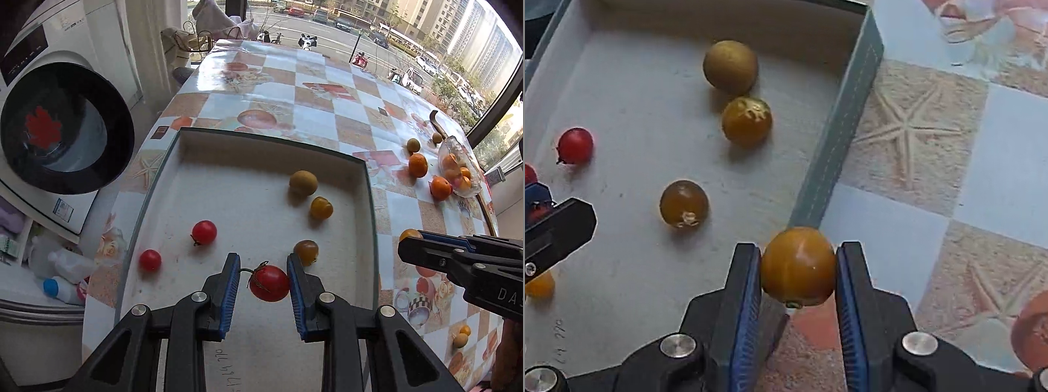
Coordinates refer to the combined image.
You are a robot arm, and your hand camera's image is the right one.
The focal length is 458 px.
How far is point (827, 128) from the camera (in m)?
0.173
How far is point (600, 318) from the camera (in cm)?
22.0
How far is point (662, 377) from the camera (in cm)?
6.6
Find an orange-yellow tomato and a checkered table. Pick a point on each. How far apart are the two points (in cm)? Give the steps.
Orange-yellow tomato: pixel (797, 265), depth ≈ 10.6 cm
Checkered table: pixel (1015, 156), depth ≈ 17.8 cm
Difference across the image ≈ 9.5 cm
Depth difference = 17.8 - 10.6 = 7.2 cm
Straight-line distance = sqrt(difference across the image^2 + depth difference^2) = sqrt(9.5^2 + 7.2^2) = 11.9 cm
